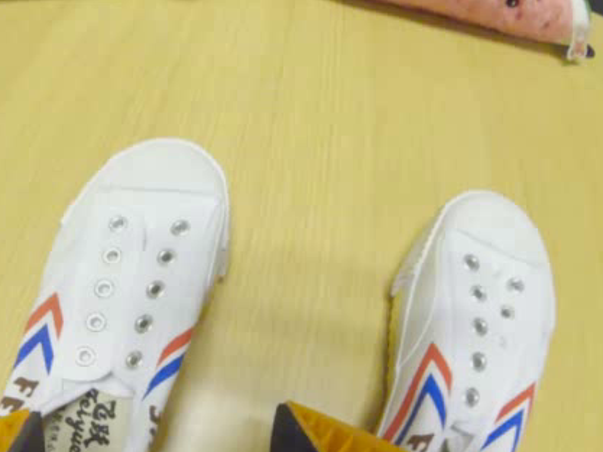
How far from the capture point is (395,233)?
0.882ft

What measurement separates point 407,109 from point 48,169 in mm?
263

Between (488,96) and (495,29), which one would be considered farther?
(495,29)

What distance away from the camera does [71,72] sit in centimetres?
32.6

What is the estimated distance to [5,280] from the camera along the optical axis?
8.47 inches

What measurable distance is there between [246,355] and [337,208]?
0.364 feet

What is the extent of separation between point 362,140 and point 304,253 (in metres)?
0.109

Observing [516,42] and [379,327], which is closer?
[379,327]

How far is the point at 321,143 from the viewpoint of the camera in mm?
305

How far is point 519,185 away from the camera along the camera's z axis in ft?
1.016

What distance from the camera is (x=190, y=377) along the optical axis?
0.204 meters

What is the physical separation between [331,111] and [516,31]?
0.848 ft

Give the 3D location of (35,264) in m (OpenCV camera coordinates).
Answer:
(-0.143, 0.025, 0.224)

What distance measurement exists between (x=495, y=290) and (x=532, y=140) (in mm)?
210

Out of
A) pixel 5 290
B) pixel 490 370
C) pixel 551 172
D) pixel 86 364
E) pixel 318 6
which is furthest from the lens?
pixel 318 6

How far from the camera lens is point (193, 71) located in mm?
339

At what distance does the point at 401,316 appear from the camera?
21.0 cm

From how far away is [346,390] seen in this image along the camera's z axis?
21.2cm

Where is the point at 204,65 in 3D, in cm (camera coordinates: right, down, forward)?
(-7.0, -14.6, 34.4)

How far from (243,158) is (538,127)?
262mm

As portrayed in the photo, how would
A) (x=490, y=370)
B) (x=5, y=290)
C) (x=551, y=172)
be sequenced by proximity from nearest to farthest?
(x=490, y=370) < (x=5, y=290) < (x=551, y=172)

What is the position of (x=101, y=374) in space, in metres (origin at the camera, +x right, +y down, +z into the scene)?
(-0.069, 0.063, 0.150)

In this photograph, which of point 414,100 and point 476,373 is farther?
point 414,100
